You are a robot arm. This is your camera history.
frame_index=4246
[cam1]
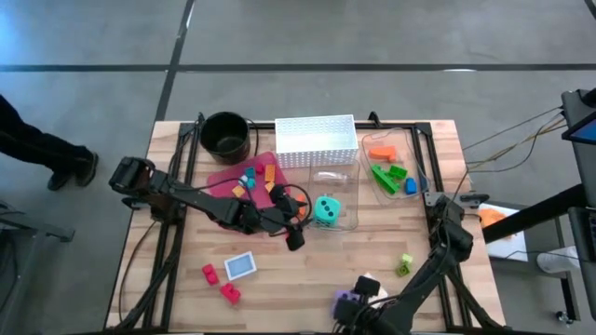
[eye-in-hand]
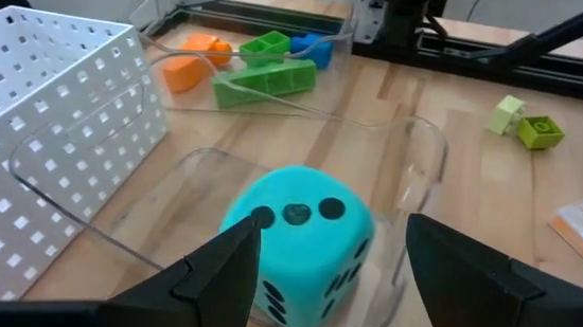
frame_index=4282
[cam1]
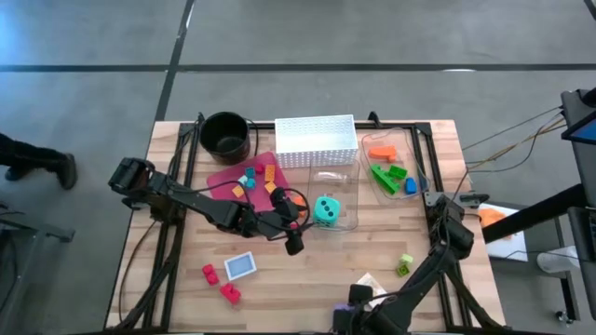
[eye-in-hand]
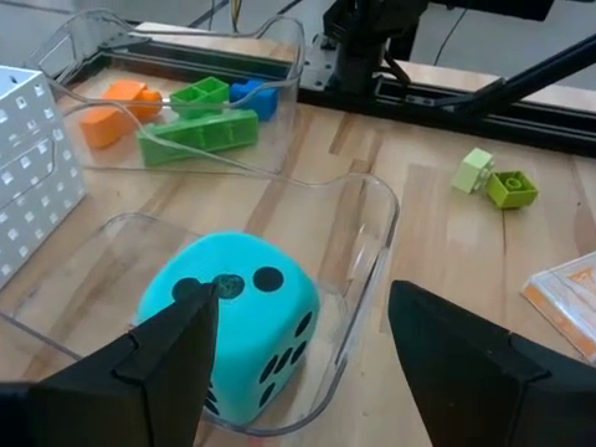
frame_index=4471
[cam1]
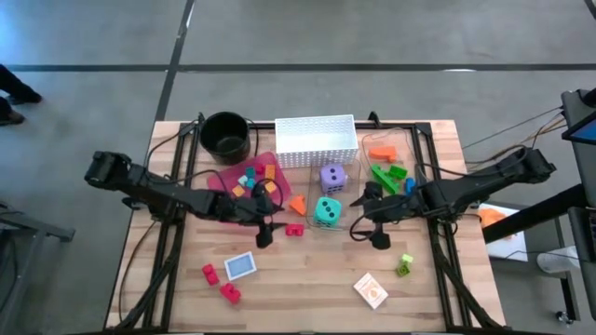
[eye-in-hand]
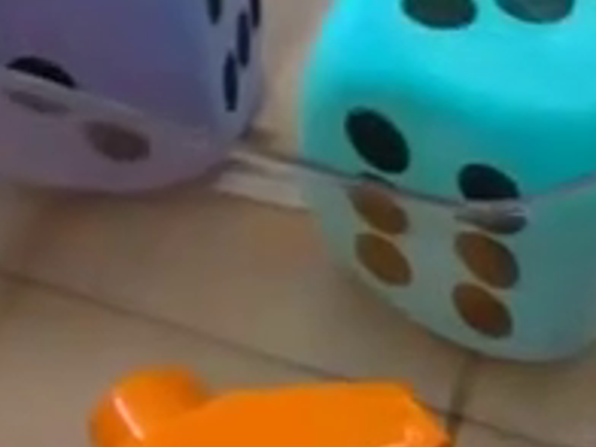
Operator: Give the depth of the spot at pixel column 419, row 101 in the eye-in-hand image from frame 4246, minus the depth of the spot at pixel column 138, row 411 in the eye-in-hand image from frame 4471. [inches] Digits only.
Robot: 8.1
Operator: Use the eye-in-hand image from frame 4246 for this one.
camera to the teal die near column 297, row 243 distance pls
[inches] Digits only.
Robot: 7.7
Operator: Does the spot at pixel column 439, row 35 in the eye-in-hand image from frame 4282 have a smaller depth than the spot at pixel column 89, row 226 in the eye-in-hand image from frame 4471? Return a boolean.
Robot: false
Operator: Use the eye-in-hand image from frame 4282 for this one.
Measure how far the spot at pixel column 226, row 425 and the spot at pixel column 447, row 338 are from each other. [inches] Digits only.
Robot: 7.5
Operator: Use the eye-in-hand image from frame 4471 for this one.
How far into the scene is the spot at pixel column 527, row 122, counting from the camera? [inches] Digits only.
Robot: 7.6
